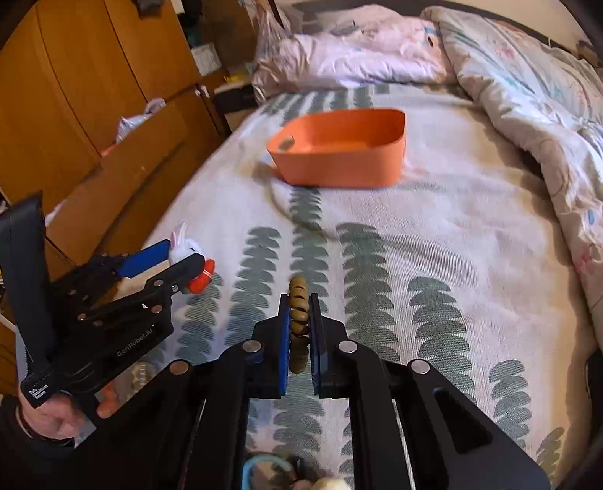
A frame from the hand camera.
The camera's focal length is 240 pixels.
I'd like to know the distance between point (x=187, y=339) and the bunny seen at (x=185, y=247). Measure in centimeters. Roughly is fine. Somewhere around 12 cm.
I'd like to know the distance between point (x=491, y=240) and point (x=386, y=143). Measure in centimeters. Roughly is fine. Somewhere around 24 cm.
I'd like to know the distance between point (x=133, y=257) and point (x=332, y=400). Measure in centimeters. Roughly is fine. Somewhere around 20 cm.
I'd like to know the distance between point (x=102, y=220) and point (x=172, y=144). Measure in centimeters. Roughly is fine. Somewhere around 49 cm.
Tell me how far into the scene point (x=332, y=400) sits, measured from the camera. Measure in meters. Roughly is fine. Roughly 0.16 m from the viewpoint.
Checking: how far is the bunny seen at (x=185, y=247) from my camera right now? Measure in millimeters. 176 mm, roughly.
